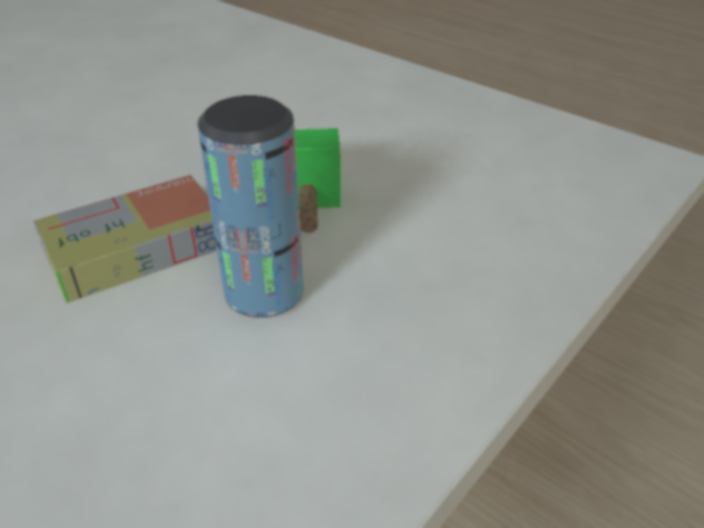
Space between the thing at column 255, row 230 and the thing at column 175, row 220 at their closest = 3cm
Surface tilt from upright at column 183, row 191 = 90 deg
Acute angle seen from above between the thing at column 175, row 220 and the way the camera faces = 58 deg
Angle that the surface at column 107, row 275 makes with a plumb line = 0 deg
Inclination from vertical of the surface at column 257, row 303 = 0 deg
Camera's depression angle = 39 deg
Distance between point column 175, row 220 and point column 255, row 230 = 11cm
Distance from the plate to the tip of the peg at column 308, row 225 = 4cm
